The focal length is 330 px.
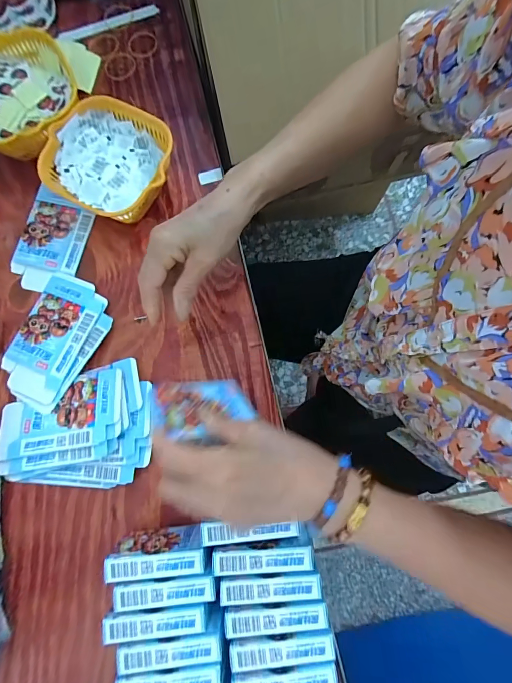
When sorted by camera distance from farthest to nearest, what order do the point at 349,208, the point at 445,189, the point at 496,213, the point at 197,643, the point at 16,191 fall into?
the point at 349,208 > the point at 16,191 > the point at 197,643 > the point at 445,189 > the point at 496,213

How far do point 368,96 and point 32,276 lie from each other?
1.413 ft

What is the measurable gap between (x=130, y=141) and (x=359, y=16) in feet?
1.017

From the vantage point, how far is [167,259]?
11.72 inches

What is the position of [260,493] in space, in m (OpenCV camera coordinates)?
(0.003, 0.106, 0.234)

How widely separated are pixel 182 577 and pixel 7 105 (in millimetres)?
587

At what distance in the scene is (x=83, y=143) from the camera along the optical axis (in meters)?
0.415

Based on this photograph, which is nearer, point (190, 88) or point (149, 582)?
point (149, 582)

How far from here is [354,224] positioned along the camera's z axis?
1110 millimetres

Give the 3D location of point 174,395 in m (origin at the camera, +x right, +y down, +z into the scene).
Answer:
(-0.076, 0.051, 0.312)

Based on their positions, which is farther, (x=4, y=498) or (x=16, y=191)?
(x=16, y=191)

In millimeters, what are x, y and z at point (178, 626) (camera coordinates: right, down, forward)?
(-69, 255, 299)

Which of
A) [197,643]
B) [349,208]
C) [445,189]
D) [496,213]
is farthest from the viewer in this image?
[349,208]

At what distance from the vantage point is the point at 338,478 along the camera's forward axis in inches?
9.50

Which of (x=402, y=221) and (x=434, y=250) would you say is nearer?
(x=434, y=250)

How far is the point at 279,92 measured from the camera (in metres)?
0.460

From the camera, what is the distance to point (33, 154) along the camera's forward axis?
1.410 ft

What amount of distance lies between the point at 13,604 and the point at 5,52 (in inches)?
26.22

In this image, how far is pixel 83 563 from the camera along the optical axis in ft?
1.234

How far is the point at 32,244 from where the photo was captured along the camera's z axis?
43.4 centimetres

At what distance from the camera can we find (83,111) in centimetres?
40.4

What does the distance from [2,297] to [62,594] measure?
1.169 feet

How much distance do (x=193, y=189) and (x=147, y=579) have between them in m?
0.448
